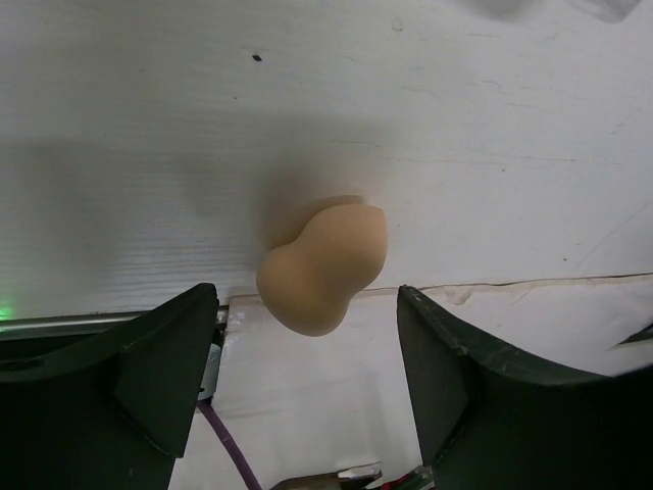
width across the beige egg sponge @ (321,265) (centimeters) = 5.5
